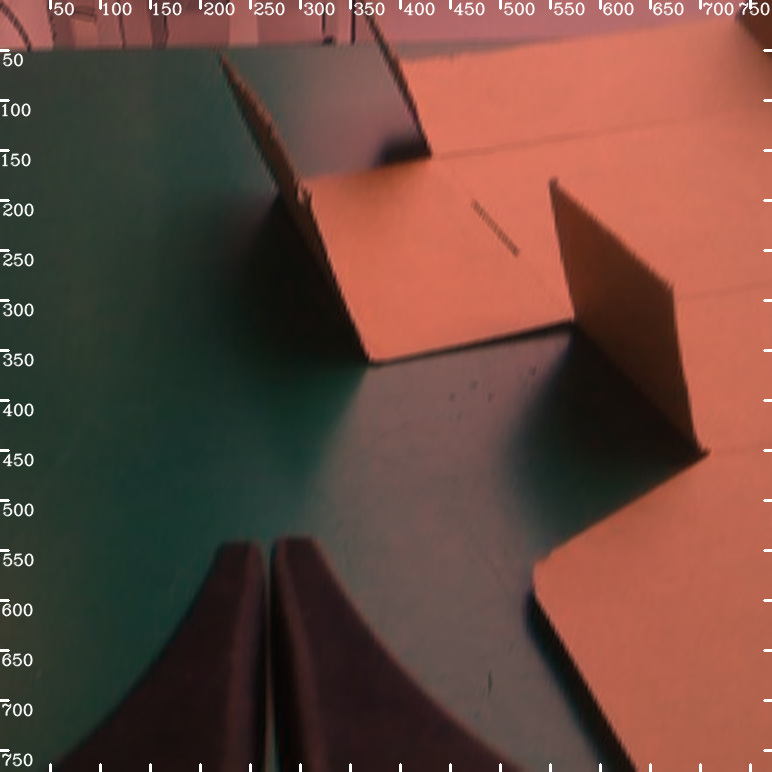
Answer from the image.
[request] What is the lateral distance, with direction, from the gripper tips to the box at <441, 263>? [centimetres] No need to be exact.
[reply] right by 10cm
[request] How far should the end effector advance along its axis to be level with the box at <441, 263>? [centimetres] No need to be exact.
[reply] 36cm
